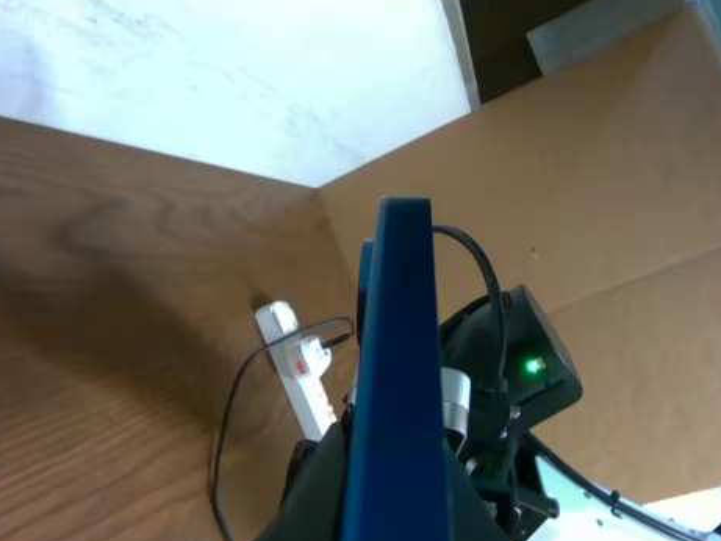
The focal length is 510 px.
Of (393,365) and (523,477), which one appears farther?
(523,477)

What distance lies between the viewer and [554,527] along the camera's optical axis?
30.4cm

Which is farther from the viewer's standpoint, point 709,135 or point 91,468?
point 709,135

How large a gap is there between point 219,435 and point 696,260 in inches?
31.94

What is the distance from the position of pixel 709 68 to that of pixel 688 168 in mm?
165

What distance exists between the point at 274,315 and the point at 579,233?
0.581 m

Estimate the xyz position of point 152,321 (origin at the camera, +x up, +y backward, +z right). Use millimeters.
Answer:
(-48, -488, -195)

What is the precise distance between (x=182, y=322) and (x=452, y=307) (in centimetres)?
58.6

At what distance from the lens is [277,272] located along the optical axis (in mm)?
775

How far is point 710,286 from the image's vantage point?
835 mm

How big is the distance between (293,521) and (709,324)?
99.4cm

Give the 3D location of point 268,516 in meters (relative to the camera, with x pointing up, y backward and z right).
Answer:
(-0.253, -0.525, -0.094)

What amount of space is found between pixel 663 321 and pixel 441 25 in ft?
2.136

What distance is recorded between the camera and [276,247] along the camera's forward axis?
80.1 cm

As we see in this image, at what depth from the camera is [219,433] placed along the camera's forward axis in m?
0.511

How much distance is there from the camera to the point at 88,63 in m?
0.401

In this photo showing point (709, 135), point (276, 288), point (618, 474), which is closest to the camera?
point (276, 288)

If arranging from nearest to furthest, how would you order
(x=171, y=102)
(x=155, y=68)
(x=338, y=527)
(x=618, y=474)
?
1. (x=338, y=527)
2. (x=155, y=68)
3. (x=171, y=102)
4. (x=618, y=474)

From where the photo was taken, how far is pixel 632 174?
0.864m

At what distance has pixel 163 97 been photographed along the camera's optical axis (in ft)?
1.615

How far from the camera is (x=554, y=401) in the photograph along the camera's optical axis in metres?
0.277

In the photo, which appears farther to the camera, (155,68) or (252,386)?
(252,386)

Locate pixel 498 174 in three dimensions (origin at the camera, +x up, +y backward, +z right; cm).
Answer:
(18.3, -95.1, 26.2)
